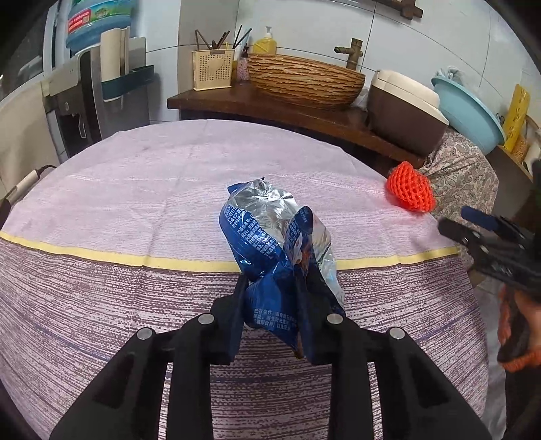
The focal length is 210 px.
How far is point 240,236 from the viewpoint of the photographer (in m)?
0.108

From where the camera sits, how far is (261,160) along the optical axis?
27.0cm

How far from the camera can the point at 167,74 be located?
0.502 meters

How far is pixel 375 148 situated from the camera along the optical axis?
1.507 feet

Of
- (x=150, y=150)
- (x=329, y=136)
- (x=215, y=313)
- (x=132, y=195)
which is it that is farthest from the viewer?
(x=329, y=136)

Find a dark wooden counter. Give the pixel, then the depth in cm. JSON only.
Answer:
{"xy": [304, 112], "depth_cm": 47.4}

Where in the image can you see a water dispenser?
(98, 85)

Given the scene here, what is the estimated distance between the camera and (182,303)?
0.138 m

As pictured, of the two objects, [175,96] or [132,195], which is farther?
[175,96]

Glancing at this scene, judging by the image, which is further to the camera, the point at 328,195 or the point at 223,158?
the point at 223,158

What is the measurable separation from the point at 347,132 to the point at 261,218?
0.458 m

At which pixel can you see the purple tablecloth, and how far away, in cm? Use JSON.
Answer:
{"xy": [135, 203], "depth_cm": 19.3}

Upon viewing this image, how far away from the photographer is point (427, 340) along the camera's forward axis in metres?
0.133

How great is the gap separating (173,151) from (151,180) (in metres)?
0.070

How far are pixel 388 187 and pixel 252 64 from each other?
51.5 cm

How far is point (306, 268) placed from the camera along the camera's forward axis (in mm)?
107

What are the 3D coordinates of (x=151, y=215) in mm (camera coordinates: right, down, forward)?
(-122, -11, 186)

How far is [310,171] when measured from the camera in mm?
268

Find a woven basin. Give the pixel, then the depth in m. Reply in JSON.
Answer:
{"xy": [304, 81], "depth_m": 0.431}

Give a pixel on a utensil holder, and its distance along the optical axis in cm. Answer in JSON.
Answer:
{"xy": [211, 69], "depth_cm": 53.8}

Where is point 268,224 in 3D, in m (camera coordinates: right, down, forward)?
(-0.001, -0.001, 0.112)

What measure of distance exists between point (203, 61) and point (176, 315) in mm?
733
